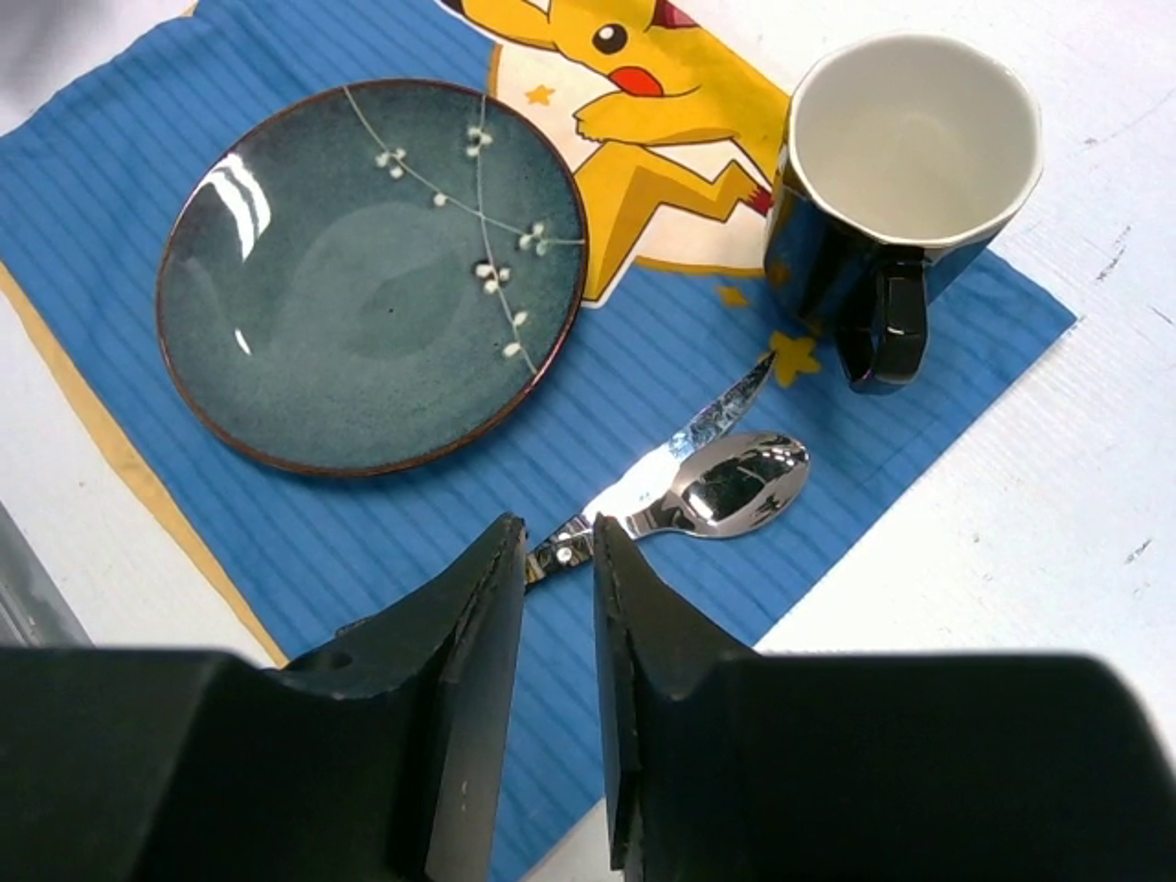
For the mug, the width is 7.6 cm.
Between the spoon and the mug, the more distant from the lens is the spoon.
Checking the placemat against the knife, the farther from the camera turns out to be the placemat.
